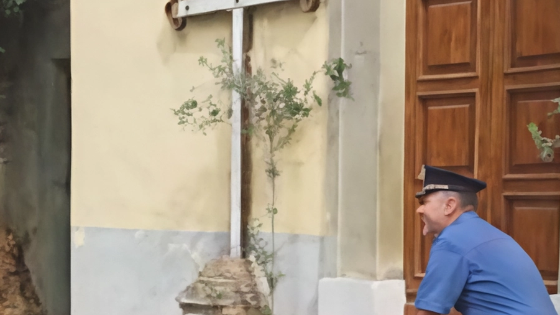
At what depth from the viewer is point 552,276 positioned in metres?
5.01

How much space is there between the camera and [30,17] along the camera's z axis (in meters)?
8.54

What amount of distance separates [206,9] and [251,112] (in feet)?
2.57

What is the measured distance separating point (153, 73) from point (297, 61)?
4.50ft

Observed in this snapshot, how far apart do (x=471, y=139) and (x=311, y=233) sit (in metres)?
1.14

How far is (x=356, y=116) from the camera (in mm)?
5647

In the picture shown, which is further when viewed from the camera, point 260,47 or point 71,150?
point 71,150

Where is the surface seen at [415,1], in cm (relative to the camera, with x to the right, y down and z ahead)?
(79, -91, 567)

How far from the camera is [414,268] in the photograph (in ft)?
18.6

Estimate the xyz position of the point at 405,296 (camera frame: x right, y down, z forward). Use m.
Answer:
(0.74, 0.81, 5.68)

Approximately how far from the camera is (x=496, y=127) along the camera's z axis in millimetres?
5267

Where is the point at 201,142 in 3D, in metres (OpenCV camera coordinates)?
(-0.54, -0.10, 6.55)

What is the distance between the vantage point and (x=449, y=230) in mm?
3874

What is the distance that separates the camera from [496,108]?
17.3ft

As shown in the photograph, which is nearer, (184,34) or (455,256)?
(455,256)

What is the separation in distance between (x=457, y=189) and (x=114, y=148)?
3749mm

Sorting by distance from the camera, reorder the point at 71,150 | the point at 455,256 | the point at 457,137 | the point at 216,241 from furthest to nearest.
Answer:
1. the point at 71,150
2. the point at 216,241
3. the point at 457,137
4. the point at 455,256

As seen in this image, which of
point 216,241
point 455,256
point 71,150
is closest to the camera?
point 455,256

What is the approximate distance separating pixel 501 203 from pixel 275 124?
4.85 feet

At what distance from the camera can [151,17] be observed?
6.89 meters

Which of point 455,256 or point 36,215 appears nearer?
point 455,256

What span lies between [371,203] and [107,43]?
270 centimetres

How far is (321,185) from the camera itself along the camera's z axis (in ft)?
19.1
